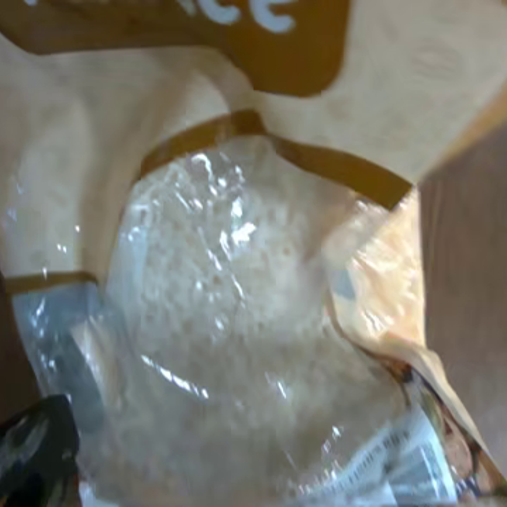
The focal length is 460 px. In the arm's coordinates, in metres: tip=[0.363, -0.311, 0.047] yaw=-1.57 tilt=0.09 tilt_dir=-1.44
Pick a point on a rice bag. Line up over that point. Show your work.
Rice bag: pixel (235, 268)
Where the gripper would land: (307, 342)
Error right in the image ≈ -0.016 m
Error up in the image ≈ 0.024 m
Image right, in the arm's axes = (cos(yaw), sin(yaw)) = (cos(-1.57), sin(-1.57)) = (0.001, -1.000)
Image up, in the arm's axes = (-sin(yaw), cos(yaw)) = (1.000, 0.001)
Move = error right × image right + error up × image up = -0.016 × (0.001, -1.000) + 0.024 × (1.000, 0.001) = (0.024, 0.016) m
Goal = tip + move = (0.363, -0.311) + (0.024, 0.016) = (0.387, -0.295) m
Distance to move = √(0.024² + 0.016²) = 0.029 m
Already lined up (within 0.02 m)? 0.029 ≥ 0.02, so no
